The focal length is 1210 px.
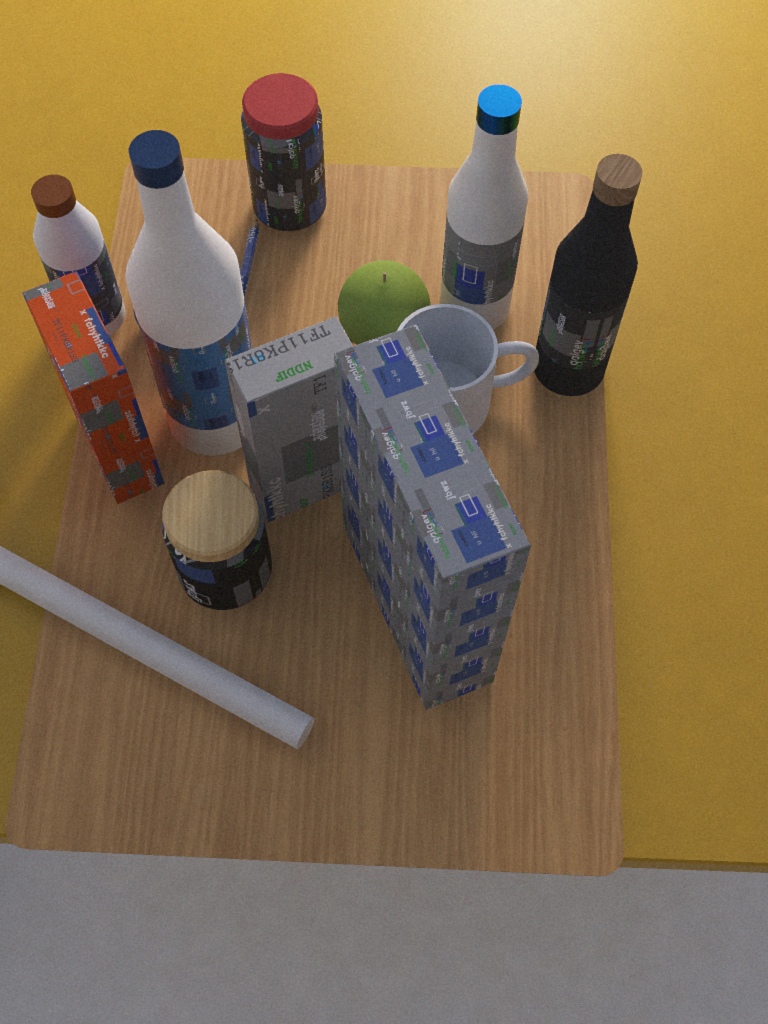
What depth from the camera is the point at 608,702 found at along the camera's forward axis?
0.87 meters

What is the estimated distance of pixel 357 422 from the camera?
0.73 m

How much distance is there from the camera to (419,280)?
96.7cm

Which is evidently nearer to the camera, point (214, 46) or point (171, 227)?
point (171, 227)

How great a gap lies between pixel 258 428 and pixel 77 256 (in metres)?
0.23

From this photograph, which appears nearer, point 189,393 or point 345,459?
point 345,459

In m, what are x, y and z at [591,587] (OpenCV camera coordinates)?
(0.157, 0.057, 0.912)

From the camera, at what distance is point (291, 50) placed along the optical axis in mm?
1160

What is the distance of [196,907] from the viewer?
1705 mm

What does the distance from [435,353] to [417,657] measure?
0.928 ft

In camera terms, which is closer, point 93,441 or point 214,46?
point 93,441

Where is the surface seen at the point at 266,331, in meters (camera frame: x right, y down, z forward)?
(-0.099, -0.152, 1.013)

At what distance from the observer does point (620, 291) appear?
0.87 m

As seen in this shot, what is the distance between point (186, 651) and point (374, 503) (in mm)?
196

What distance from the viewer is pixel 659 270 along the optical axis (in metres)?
1.05

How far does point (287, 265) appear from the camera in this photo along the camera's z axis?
104.4cm

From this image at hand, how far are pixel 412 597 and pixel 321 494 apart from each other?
0.20 meters
